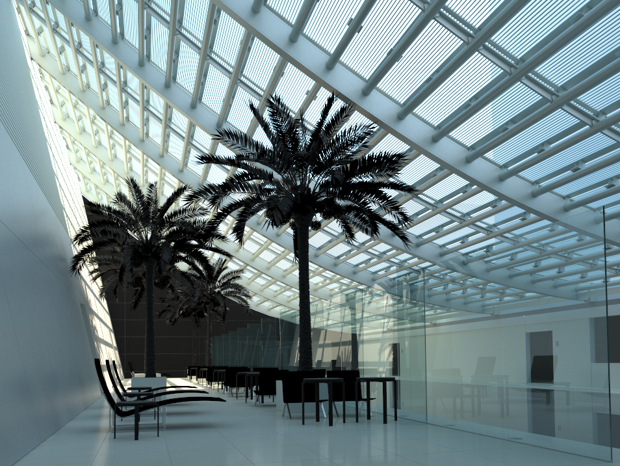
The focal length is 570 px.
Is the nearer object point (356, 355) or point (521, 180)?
point (356, 355)

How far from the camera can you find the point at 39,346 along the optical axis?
900 cm

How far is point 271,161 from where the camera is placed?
11798 millimetres

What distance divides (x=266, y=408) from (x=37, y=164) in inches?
365

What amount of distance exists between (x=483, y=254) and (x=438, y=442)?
8.96ft

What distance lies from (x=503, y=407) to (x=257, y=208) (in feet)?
27.3

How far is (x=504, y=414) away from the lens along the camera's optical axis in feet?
23.7

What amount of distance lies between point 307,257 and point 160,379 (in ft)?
21.7

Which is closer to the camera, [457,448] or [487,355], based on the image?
[457,448]

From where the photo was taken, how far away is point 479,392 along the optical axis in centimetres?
780

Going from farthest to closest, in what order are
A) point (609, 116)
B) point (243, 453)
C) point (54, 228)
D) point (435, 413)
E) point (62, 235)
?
point (62, 235)
point (54, 228)
point (609, 116)
point (435, 413)
point (243, 453)

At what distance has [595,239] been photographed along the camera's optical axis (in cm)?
612

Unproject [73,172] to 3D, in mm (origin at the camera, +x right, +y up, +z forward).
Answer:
(-14881, 3692, 36843)

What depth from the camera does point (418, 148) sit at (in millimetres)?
13639

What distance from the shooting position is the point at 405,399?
9.13m

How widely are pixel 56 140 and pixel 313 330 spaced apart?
60.5ft

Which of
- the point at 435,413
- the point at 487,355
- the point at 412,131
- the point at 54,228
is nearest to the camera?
the point at 487,355

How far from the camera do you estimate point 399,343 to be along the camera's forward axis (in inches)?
367

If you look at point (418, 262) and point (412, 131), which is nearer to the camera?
point (412, 131)

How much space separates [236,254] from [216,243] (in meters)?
1.19

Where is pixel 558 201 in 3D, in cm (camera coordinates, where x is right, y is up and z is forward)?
(609, 74, 1434)

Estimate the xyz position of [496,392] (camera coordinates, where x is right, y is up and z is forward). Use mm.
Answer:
(2530, -2133, 7429)

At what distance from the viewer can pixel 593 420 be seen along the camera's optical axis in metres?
5.78
